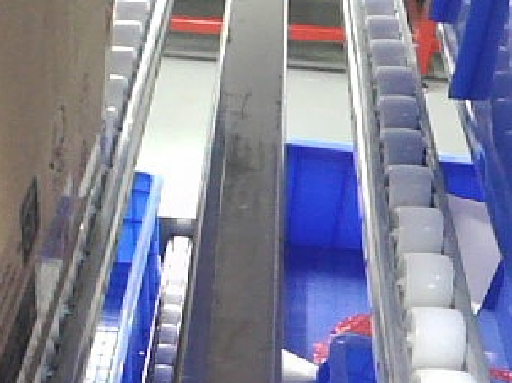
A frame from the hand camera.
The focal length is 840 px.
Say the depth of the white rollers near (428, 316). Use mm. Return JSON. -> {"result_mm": 373}
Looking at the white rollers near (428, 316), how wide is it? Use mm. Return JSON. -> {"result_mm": 24}
